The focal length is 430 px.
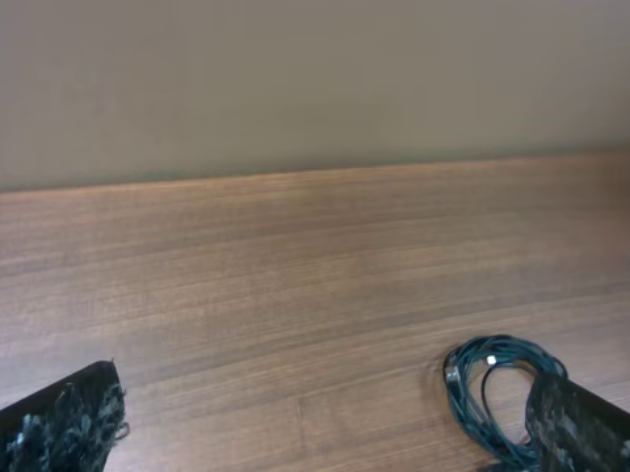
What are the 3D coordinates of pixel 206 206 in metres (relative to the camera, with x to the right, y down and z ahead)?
(-0.127, -0.035, 0.506)

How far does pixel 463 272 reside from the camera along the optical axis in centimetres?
49.3

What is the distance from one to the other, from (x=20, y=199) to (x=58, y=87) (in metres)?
0.148

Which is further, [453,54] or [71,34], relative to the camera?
[453,54]

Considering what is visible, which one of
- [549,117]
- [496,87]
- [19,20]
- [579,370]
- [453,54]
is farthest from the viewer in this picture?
[549,117]

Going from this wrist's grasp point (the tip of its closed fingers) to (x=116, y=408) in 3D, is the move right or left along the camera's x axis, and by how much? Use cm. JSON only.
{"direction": "left", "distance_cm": 4.7}

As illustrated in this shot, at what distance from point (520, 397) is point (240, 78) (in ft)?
1.409

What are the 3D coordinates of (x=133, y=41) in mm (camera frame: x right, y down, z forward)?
(-166, -178, 393)

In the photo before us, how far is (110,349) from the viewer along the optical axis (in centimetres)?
39.5

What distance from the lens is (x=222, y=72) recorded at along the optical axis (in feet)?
1.433

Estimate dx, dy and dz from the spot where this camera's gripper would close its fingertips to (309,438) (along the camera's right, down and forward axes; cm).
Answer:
(-0.7, 14.2, 27.3)

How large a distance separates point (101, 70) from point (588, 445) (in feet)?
1.514

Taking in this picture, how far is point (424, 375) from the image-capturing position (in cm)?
41.2

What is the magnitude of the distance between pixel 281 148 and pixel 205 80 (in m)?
0.130

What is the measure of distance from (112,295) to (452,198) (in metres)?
0.420

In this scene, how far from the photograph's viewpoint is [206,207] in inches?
19.87

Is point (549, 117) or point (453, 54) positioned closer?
point (453, 54)

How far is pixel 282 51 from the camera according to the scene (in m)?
0.431

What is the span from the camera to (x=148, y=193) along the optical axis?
1.667ft

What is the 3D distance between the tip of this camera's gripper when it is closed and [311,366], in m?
0.324

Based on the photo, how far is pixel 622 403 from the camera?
41.7cm

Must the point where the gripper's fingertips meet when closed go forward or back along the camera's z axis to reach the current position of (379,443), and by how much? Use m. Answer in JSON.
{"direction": "forward", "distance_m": 0.276}

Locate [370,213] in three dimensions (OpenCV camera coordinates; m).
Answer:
(0.070, -0.028, 0.528)

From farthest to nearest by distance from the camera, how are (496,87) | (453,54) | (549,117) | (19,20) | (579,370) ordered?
(549,117), (496,87), (453,54), (579,370), (19,20)

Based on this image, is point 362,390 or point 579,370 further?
point 579,370

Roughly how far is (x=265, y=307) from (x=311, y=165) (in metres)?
0.219

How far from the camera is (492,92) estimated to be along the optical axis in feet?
1.747
